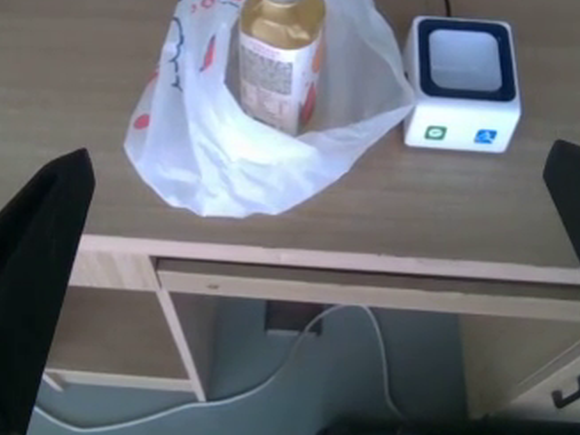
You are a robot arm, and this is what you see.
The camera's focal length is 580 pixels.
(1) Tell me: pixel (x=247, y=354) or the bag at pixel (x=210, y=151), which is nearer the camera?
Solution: The bag at pixel (x=210, y=151).
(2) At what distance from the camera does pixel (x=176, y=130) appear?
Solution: Roughly 47.9 cm.
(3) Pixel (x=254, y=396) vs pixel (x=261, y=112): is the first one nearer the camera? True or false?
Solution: False.
